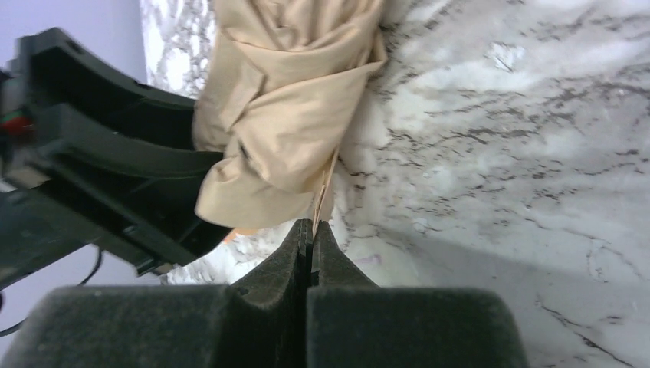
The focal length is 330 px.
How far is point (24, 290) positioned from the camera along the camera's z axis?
544 mm

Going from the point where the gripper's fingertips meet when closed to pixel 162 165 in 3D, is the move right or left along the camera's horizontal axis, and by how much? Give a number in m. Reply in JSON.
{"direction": "left", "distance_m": 0.063}

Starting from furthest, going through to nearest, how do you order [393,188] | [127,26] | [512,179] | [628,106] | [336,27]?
[127,26] → [393,188] → [336,27] → [512,179] → [628,106]

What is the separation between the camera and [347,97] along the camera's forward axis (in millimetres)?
138

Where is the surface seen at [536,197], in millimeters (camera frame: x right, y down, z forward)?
(64, 4, 101)

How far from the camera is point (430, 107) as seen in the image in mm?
128

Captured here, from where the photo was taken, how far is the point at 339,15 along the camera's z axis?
0.124 metres

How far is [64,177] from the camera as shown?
117 millimetres

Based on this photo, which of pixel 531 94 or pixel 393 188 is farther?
pixel 393 188

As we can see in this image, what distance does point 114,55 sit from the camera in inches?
23.39

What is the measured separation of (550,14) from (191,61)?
355 mm

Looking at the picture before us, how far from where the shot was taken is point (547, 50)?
0.312ft

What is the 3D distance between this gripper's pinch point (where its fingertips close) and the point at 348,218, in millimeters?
31

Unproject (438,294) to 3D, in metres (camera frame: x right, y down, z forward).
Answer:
(0.011, 0.011, 0.033)

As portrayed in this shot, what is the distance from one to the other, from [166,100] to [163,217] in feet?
0.208

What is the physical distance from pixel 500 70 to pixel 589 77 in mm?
24

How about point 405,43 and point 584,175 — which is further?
point 405,43

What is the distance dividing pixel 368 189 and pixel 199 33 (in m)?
0.275

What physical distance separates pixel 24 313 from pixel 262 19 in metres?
0.690

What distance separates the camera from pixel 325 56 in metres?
0.125

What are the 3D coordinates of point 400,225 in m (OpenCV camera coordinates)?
(0.032, 0.018, 0.146)

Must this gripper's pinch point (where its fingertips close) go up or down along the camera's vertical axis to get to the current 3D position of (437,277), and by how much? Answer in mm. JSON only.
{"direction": "down", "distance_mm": 18}

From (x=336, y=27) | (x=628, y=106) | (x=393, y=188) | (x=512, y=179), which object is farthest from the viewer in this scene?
(x=393, y=188)

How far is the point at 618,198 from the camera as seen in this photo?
0.281 feet

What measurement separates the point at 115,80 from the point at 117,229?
2.83 inches

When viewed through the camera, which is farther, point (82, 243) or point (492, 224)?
point (82, 243)

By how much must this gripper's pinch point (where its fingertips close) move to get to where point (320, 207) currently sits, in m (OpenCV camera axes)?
(0.002, -0.008, 0.024)
